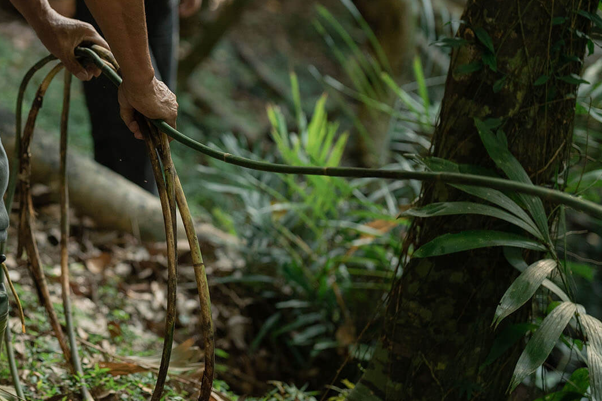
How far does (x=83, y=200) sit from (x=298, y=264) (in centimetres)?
108

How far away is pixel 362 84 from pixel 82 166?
54.4 inches

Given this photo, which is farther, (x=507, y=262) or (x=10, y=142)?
(x=10, y=142)

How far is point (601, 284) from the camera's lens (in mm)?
5130

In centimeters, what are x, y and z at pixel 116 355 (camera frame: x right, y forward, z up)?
(-59, 225, -50)

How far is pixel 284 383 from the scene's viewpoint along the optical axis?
283 cm

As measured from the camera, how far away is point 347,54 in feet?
28.1

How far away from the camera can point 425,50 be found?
5.32 meters

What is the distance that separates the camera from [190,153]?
5625 millimetres

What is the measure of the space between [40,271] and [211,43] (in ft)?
14.0

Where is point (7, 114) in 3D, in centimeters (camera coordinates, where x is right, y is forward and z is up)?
(-139, 336, 41)

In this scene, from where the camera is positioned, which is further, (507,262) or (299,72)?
(299,72)

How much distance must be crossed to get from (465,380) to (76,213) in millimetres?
2232

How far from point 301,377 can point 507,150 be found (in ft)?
5.34

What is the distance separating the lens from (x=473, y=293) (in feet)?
5.40

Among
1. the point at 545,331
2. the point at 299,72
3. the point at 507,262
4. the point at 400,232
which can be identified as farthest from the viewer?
the point at 299,72

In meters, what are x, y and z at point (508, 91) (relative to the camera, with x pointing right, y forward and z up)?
(0.44, 1.62, 0.23)

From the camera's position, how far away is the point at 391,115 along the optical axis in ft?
9.82

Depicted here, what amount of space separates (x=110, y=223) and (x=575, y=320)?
2.28 m

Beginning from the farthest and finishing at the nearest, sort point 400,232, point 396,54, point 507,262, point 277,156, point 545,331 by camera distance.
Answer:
point 396,54, point 277,156, point 400,232, point 507,262, point 545,331

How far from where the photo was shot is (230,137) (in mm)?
3682

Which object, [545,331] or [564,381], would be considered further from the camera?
[564,381]

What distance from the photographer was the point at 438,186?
1.68m
